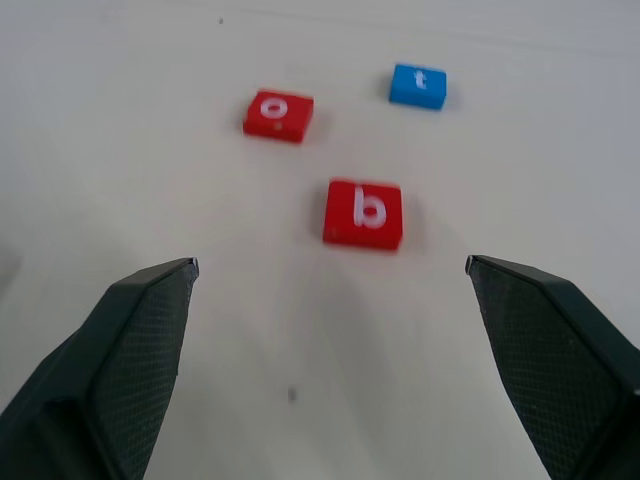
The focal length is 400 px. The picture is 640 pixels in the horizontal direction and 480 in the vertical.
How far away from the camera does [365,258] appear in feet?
0.520

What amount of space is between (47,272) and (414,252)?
147 millimetres

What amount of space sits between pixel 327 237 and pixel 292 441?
0.255 feet

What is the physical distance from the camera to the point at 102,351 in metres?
0.060

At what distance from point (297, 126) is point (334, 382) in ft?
0.423

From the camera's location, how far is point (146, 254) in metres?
0.159

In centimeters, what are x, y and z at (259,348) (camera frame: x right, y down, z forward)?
(-1.8, 3.6, 13.2)

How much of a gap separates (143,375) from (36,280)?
0.114 m

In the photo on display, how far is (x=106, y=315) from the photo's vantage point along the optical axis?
0.067m

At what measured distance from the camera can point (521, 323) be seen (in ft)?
0.258

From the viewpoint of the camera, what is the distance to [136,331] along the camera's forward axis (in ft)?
0.223

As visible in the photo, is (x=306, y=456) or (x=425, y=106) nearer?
(x=306, y=456)

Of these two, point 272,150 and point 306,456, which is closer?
point 306,456

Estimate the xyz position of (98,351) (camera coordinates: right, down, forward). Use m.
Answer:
(-0.033, 0.017, 0.060)

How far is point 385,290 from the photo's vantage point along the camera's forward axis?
14.8 centimetres

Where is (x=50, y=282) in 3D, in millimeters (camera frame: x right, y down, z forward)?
(-102, 16, 152)

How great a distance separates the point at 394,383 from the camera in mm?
124

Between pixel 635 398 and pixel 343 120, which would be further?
pixel 343 120

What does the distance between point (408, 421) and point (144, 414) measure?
77mm

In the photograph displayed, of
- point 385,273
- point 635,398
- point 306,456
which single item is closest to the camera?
point 635,398

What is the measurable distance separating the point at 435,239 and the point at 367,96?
114 millimetres

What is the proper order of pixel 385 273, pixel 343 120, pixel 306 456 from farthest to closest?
pixel 343 120, pixel 385 273, pixel 306 456

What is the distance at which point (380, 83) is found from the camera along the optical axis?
24.5 centimetres
